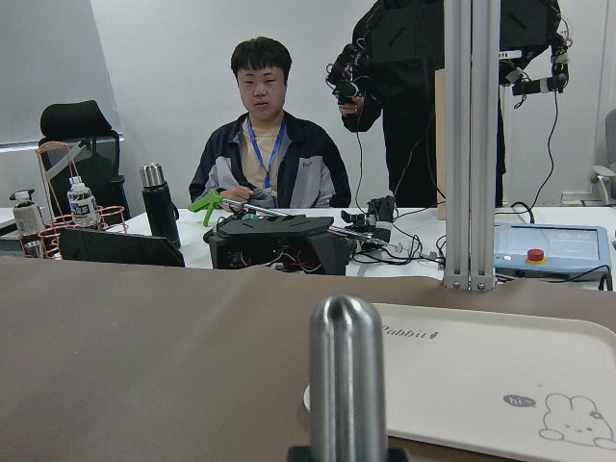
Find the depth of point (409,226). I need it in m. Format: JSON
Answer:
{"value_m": 1.215}
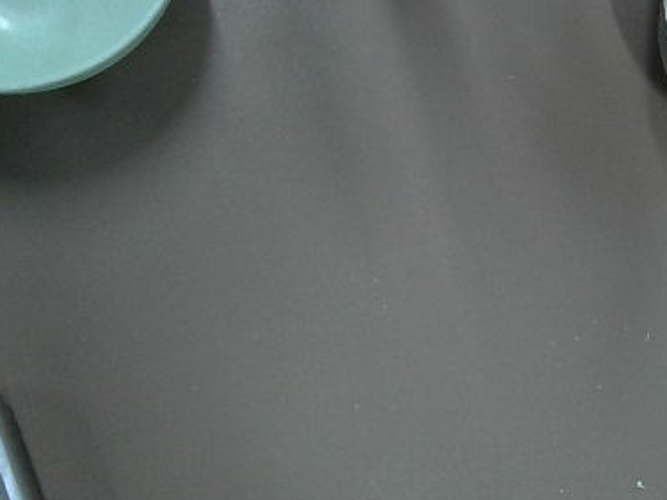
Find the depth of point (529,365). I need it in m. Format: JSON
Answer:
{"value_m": 0.359}
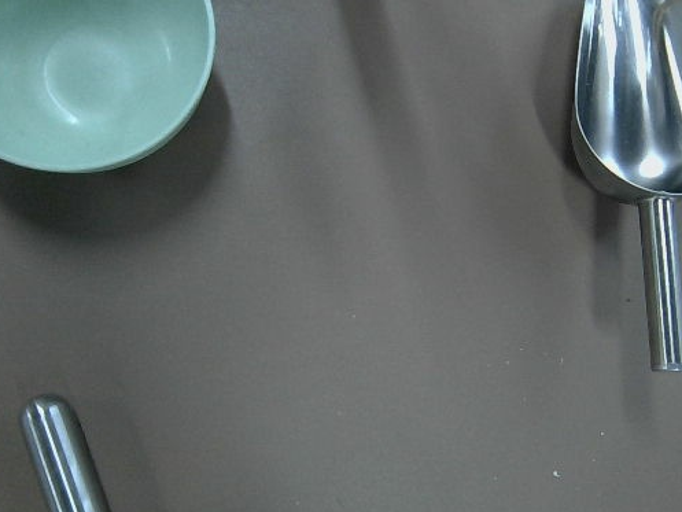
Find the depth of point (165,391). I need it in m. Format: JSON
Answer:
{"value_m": 0.346}
